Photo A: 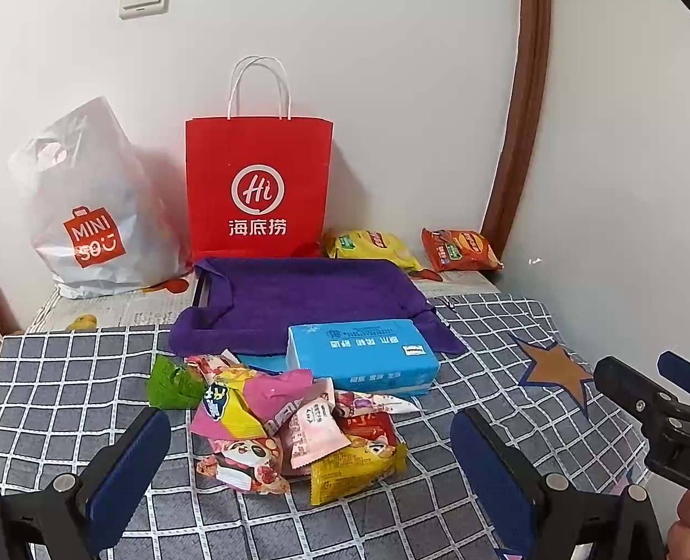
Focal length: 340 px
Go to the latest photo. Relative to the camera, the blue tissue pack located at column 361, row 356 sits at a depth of 34.2 centimeters.
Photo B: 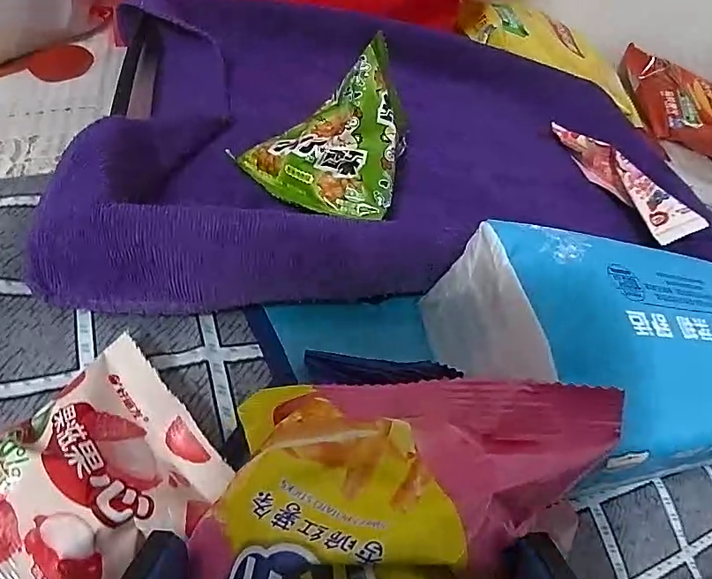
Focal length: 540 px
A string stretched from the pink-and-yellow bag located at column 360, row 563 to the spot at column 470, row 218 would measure 19.4 centimeters.
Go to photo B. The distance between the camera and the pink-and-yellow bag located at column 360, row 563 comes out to 8.8 centimeters.
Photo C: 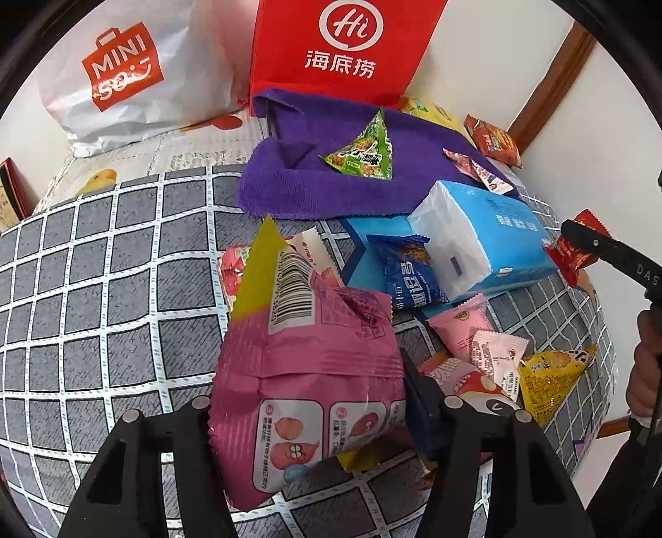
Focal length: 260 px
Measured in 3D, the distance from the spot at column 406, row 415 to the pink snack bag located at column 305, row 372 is 4.7 centimeters.
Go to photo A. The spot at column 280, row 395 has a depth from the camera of 26.4 centimeters.
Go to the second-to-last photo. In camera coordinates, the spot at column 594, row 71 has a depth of 41.1 centimeters.
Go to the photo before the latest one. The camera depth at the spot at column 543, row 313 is 15.0 centimeters.
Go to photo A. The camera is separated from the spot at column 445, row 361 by 43.8 centimeters.
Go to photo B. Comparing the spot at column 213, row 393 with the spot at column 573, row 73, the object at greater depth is the spot at column 573, row 73.
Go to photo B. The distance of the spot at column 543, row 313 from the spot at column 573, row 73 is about 32.7 centimeters.
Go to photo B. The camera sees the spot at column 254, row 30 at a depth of 29.6 centimeters.
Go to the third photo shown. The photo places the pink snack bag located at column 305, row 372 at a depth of 7.2 centimeters.
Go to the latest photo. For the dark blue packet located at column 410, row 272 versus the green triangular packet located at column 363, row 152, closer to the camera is the dark blue packet.
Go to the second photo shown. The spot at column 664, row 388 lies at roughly 14.8 centimeters from the camera.
